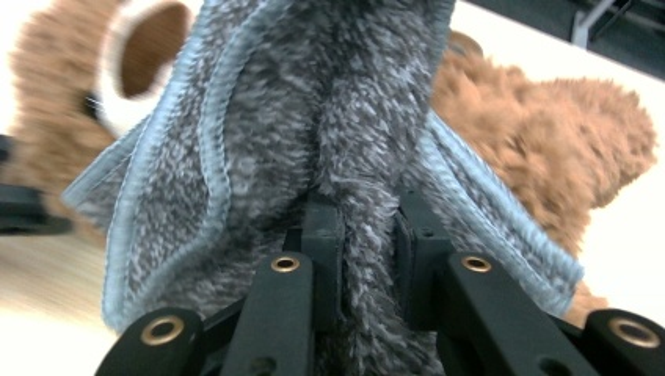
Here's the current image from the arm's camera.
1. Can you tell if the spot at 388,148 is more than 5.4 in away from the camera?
no
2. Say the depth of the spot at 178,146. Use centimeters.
The depth is 8.1 cm.
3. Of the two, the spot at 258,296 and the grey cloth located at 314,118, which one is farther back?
The grey cloth located at 314,118 is the more distant one.
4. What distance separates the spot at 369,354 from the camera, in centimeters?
Estimated at 7.7 cm.
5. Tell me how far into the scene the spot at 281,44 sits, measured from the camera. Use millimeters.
Maybe 78 mm.
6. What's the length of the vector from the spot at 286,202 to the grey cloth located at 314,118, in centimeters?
My estimate is 2.3 cm.
